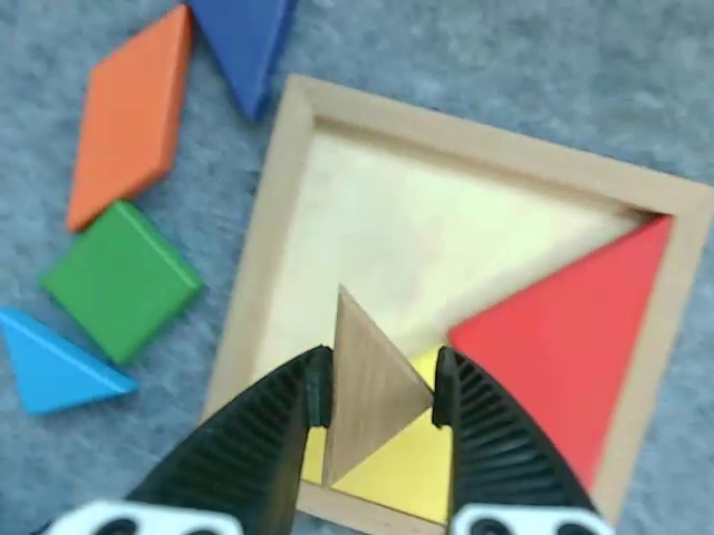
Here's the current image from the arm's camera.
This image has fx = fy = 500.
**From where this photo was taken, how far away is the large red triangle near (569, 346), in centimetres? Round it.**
14 centimetres.

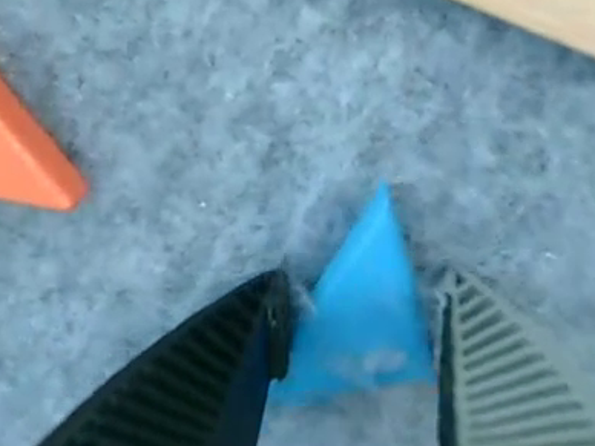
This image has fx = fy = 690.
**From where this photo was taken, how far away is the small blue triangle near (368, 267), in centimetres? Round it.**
11 centimetres.

